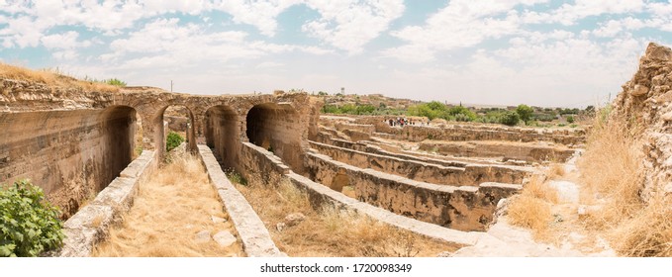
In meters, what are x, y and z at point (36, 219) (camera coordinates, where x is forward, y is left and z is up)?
(3.94, 2.82, -0.76)

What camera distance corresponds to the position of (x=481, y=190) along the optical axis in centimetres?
731

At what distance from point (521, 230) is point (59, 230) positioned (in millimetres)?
4852

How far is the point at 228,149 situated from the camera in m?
19.4

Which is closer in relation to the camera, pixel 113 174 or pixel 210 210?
pixel 210 210

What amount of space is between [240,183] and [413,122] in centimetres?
3079

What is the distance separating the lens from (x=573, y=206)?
5090mm

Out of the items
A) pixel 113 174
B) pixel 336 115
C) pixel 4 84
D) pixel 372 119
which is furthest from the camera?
pixel 336 115

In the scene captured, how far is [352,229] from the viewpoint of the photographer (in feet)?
21.5

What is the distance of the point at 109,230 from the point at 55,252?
5.16 ft

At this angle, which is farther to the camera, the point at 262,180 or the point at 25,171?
the point at 262,180

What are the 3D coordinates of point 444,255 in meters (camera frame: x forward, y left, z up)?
(4.37, -1.13, -1.22)

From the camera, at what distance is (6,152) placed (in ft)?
25.5

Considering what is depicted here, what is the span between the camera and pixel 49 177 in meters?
9.63

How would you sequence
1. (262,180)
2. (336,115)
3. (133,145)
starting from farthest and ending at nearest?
(336,115), (133,145), (262,180)

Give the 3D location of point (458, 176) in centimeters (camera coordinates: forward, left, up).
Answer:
(1016, -297, -92)

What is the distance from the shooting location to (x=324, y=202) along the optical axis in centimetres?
827

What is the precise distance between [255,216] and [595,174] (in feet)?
16.6

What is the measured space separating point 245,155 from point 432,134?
1735cm

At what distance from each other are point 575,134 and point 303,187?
2288cm

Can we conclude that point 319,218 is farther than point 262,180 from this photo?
No

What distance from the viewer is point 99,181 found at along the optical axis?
13547mm

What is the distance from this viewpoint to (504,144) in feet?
78.2
